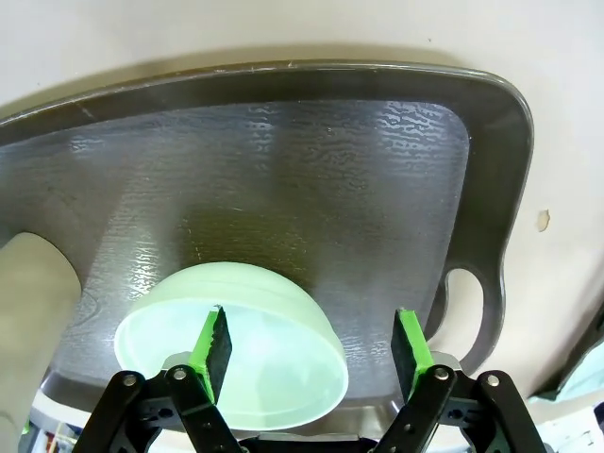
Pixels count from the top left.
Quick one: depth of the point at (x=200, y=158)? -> Around 6in.
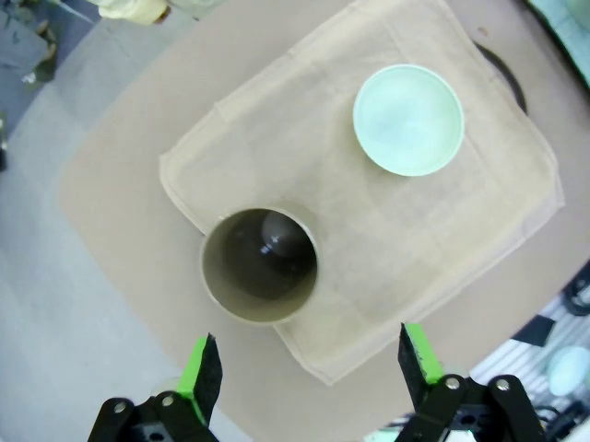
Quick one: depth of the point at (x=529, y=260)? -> Around 14in.
